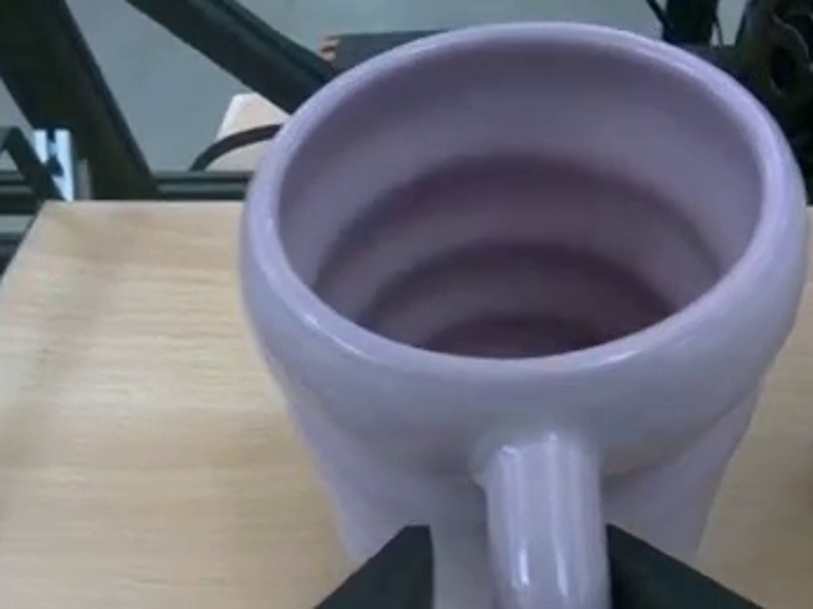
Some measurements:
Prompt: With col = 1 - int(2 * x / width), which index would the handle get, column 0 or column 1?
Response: Column 0

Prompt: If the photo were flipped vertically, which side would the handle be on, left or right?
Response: Right

